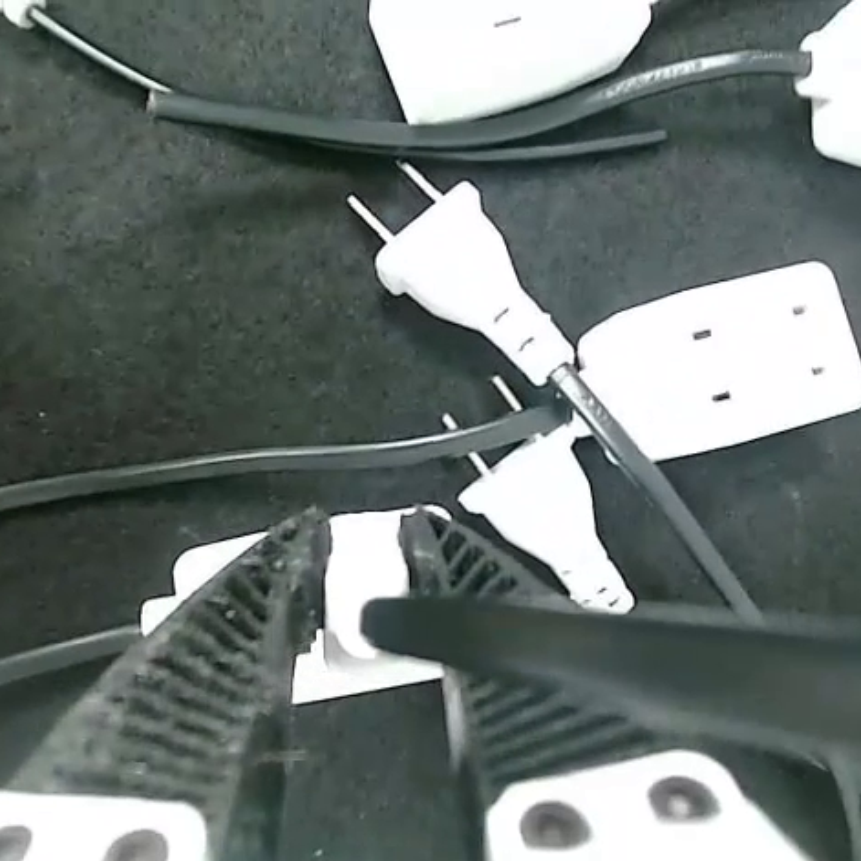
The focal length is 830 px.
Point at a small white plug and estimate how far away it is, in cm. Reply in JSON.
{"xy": [446, 260], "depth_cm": 15.0}
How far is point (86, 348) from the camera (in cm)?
15.6
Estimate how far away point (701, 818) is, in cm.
7.7
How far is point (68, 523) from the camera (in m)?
0.153
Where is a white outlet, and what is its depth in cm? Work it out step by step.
Pixel: (739, 361)
Edges: (601, 398), (851, 328)
Span in pixels = sqrt((851 - 601)**2 + (398 - 328)**2) = 260 px
Real span ~ 5.1 cm
Depth = focal length * real span / span in pixels = 830 * 5.1 / 260 = 16.3 cm
